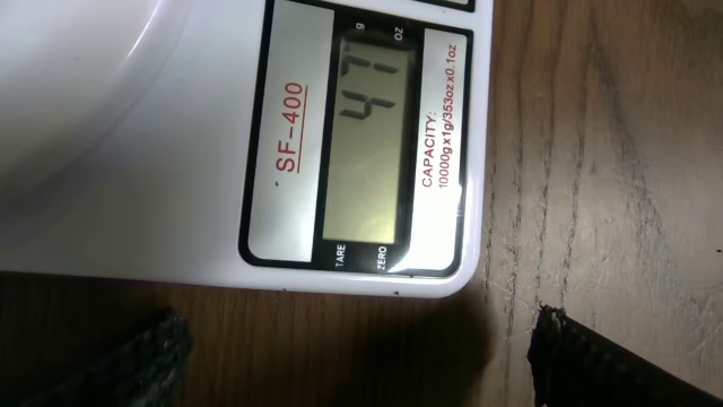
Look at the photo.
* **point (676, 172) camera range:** 121 millimetres.
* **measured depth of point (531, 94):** 120 millimetres.
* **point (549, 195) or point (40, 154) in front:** Point (40, 154).
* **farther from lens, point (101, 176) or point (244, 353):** Point (244, 353).
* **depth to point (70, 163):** 80 millimetres.
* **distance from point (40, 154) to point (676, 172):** 177 millimetres.
